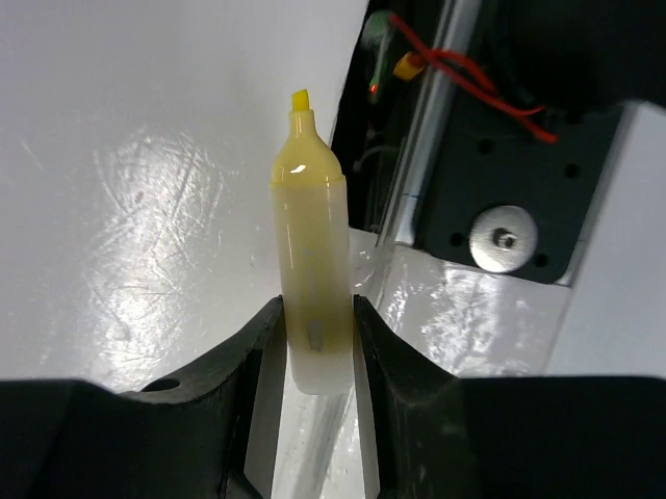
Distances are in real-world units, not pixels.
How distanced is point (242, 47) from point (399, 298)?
0.129 meters

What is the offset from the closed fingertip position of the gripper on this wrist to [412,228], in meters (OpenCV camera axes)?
(0.039, -0.030, 0.031)

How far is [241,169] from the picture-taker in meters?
0.183

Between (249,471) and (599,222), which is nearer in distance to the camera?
(249,471)

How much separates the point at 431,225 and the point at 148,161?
0.127 meters

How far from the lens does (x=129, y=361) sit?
0.650ft

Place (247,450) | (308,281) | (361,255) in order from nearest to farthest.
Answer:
(247,450)
(308,281)
(361,255)

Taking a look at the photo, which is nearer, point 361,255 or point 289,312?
point 289,312

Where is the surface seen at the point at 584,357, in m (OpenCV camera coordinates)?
(0.126, 0.053, 0.206)

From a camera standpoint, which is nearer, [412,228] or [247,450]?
[247,450]

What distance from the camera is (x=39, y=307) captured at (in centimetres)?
19.2

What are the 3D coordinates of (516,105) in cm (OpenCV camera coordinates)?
(7.1, -5.8, 16.0)

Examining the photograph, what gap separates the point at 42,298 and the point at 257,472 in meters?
0.163

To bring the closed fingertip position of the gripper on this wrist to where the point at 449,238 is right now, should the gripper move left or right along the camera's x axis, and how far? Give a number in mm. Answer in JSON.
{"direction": "right", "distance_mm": 53}

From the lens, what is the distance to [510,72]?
0.506 ft

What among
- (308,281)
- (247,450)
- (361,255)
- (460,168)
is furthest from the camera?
(361,255)

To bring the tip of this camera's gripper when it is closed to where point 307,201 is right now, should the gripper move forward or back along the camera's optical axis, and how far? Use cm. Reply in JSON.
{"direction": "back", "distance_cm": 2.5}

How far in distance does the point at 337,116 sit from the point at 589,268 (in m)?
0.141

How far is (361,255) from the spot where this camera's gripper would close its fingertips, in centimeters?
4.8

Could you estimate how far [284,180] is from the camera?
123mm

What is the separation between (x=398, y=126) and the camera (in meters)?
0.183

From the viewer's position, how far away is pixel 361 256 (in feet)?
0.624

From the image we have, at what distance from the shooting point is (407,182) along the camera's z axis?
6.93 inches

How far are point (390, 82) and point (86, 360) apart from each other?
0.634 feet

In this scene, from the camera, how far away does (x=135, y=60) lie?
6.83 inches

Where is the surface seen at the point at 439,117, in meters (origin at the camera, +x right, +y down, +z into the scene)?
(0.043, -0.056, 0.170)

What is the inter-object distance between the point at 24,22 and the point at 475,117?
7.47 inches
